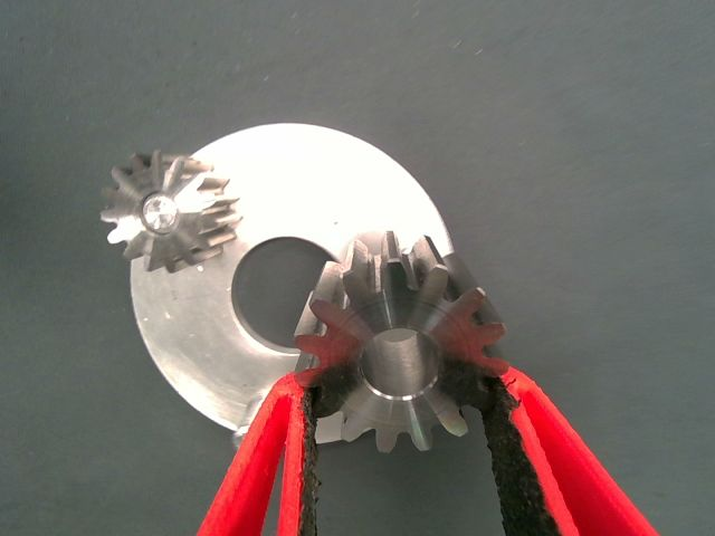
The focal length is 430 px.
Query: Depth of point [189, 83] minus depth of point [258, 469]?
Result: 102 millimeters
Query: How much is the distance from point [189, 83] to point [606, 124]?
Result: 165 millimeters
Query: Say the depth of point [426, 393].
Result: 85 millimeters
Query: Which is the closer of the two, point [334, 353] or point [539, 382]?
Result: Point [334, 353]
